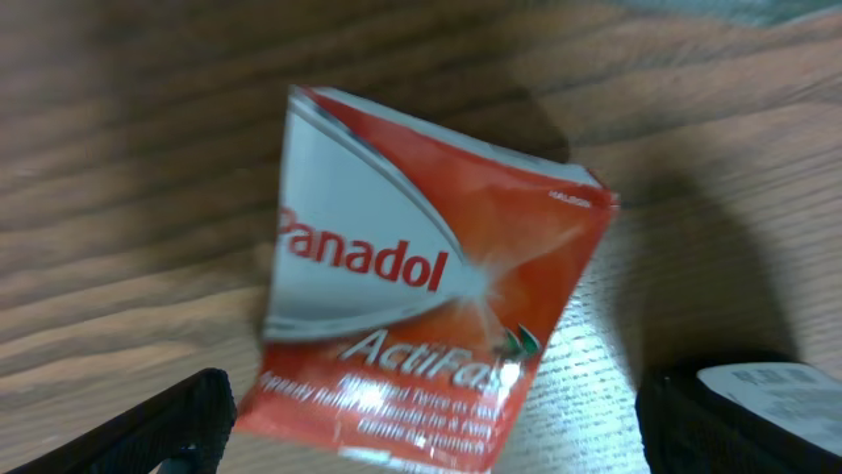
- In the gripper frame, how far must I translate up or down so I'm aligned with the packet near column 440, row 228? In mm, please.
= up: 36
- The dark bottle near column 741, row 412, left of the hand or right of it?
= right
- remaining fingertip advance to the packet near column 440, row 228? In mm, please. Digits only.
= 8
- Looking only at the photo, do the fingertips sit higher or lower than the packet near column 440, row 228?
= lower
